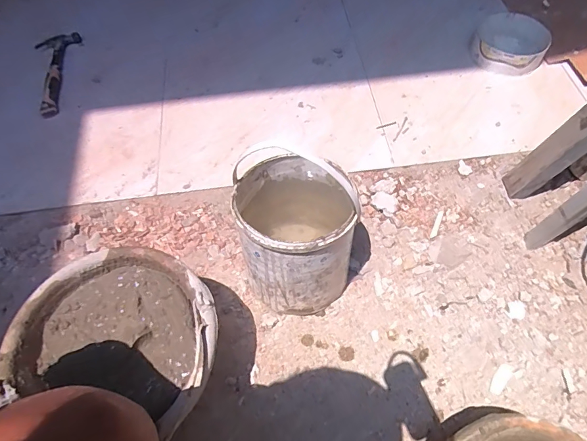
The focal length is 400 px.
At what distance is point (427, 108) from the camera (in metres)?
0.896

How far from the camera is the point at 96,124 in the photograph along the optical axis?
0.893 metres

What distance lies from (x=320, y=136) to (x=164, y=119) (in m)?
0.349

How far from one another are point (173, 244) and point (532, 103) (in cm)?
83.5

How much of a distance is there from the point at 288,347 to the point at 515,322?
0.370m

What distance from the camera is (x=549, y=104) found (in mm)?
875

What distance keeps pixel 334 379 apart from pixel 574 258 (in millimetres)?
496

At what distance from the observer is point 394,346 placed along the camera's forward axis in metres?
0.621

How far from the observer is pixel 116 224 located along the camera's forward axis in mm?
787

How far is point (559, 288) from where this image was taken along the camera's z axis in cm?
67.1

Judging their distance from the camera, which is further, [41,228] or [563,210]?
[41,228]

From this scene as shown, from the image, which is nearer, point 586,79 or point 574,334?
point 574,334

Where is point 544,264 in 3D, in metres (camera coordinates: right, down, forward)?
(0.453, 0.080, 0.699)

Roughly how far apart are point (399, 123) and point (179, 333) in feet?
2.086

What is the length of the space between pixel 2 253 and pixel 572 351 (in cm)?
98.7

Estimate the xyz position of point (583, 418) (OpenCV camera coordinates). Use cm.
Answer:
(41.9, 28.5, 55.7)

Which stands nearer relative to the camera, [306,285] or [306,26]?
[306,285]

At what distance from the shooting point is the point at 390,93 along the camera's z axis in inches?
36.25

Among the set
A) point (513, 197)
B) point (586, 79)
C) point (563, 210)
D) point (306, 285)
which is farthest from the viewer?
point (586, 79)

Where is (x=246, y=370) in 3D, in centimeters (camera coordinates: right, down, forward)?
(-7.1, 22.8, 61.2)

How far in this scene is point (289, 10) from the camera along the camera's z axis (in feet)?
3.960

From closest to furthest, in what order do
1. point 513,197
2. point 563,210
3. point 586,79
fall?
1. point 563,210
2. point 513,197
3. point 586,79

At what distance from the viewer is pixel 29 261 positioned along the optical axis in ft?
2.445
